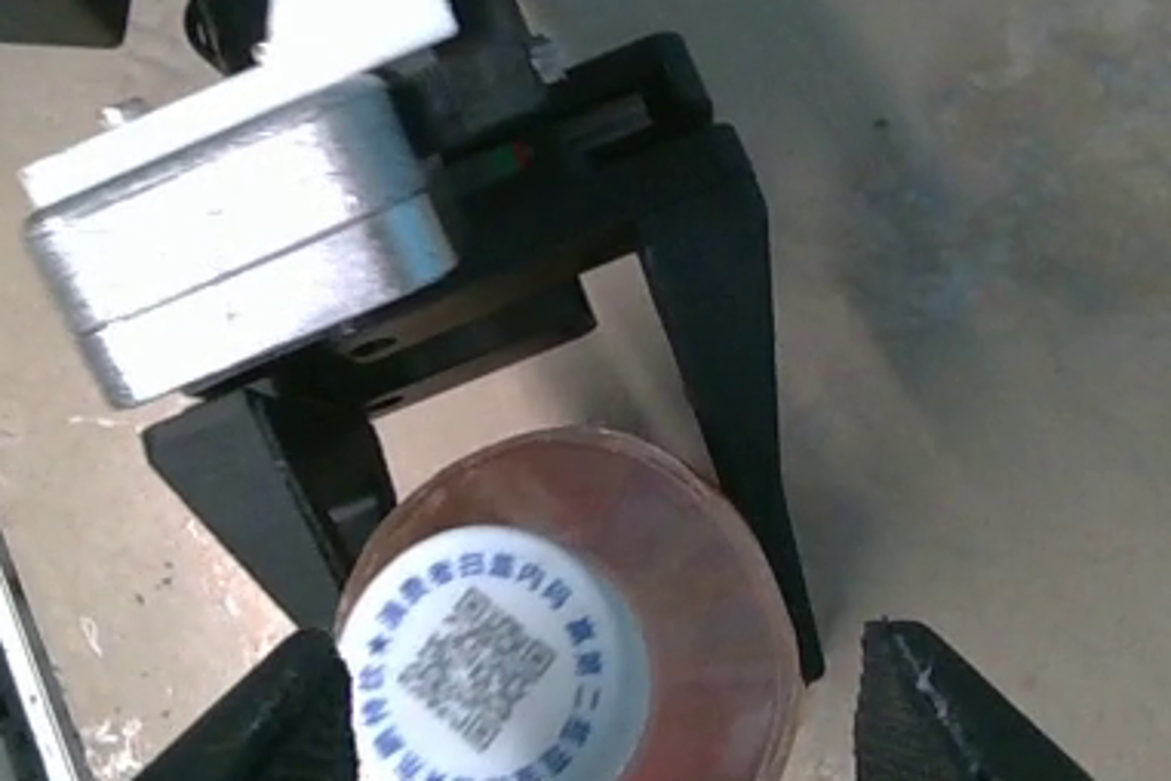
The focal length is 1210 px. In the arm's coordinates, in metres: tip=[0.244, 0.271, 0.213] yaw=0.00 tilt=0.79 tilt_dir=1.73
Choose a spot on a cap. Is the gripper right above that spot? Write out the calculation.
Cap: at (496, 684)
Spot straight below the gripper: (648, 676)
Gap right in the picture ≈ -0.014 m
Gap up in the picture ≈ 0.000 m
Picture right, in the arm's axes = (cos(yaw), sin(yaw)) = (cos(0.00), sin(0.00)) = (1.000, 0.000)
Picture up, in the arm's axes = (-sin(yaw), cos(yaw)) = (0.000, 1.000)
Move = gap right * picture right + gap up * picture up = -0.014 * (1.000, 0.000) + 0.000 * (0.000, 1.000) = (-0.014, 0.000) m
Goal = tip + move = (0.244, 0.271) + (-0.014, 0.000) = (0.230, 0.271) m
Distance to move = sqrt((-0.014)^2 + 0.000^2) = 0.014 m
Lined up (within 0.02 m)? 0.014 < 0.02, so yes
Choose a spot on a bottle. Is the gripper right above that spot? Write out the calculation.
Bottle: at (680, 591)
Spot straight below the gripper: (648, 676)
Gap right in the picture ≈ -0.001 m
Gap up in the picture ≈ 0.010 m
Picture right, in the arm's axes = (cos(yaw), sin(yaw)) = (cos(0.00), sin(0.00)) = (1.000, 0.000)
Picture up, in the arm's axes = (-sin(yaw), cos(yaw)) = (0.000, 1.000)
Move = gap right * picture right + gap up * picture up = -0.001 * (1.000, 0.000) + 0.010 * (0.000, 1.000) = (-0.001, 0.010) m
Goal = tip + move = (0.244, 0.271) + (-0.001, 0.010) = (0.243, 0.281) m
Distance to move = sqrt((-0.001)^2 + 0.010^2) = 0.010 m
Lined up (within 0.02 m)? 0.010 < 0.02, so yes
